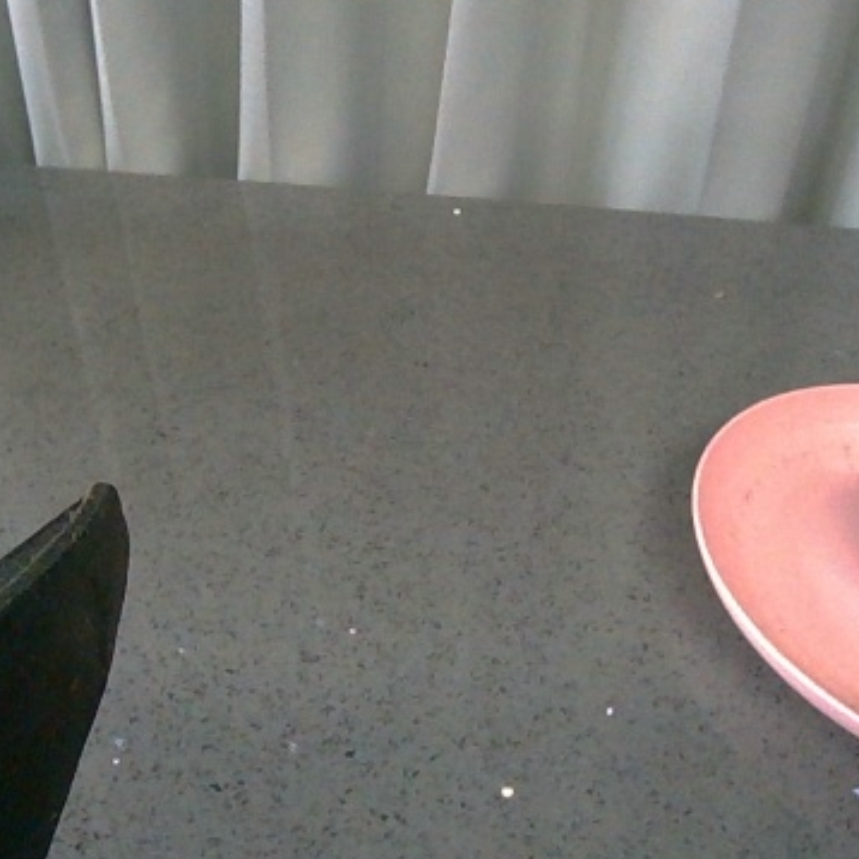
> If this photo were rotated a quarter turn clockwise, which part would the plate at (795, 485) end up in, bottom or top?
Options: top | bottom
bottom
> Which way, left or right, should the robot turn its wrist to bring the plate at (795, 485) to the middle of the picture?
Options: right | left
right
